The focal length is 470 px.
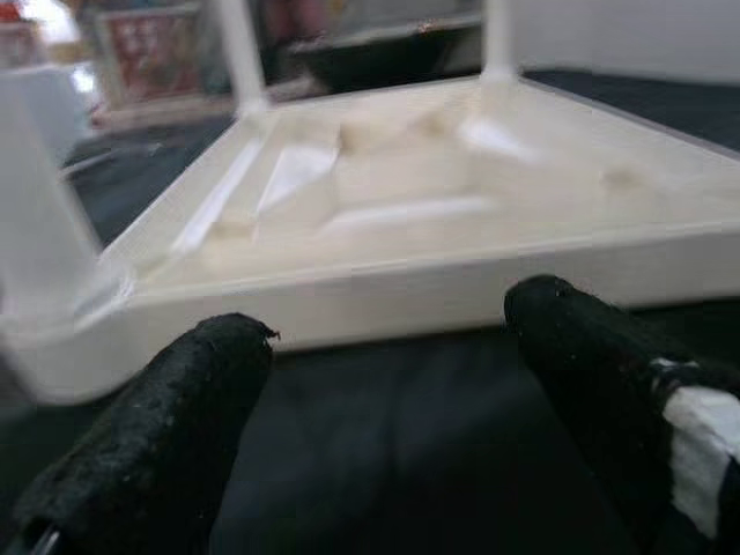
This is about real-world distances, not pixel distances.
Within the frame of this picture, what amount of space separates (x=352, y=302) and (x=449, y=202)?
0.16 m

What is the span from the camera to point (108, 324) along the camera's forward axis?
170 mm

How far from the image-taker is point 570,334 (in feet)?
0.26

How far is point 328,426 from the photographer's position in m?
0.18

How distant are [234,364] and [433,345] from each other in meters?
0.14

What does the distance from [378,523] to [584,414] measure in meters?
0.10

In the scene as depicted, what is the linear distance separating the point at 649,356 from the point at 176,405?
2.58 inches

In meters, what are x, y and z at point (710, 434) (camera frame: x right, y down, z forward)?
(0.039, 0.018, 0.055)

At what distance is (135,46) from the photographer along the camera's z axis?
1.02 m

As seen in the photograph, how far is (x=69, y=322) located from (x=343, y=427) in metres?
0.11

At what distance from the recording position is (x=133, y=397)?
0.214ft

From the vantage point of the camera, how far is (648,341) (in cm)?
6.7

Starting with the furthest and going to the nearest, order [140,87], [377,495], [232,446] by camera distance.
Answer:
1. [140,87]
2. [377,495]
3. [232,446]

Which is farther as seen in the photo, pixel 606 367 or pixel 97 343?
pixel 97 343

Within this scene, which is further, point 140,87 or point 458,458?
point 140,87

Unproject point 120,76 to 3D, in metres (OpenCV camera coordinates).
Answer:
(-0.564, -0.444, 1.036)

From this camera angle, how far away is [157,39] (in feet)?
3.40

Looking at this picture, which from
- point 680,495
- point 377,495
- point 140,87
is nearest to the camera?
point 680,495

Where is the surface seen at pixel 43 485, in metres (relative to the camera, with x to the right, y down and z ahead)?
(-0.039, 0.024, 0.054)

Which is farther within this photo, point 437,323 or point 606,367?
point 437,323

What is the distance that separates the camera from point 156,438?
0.197ft

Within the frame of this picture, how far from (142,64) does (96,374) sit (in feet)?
3.56

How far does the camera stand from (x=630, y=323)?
0.07m
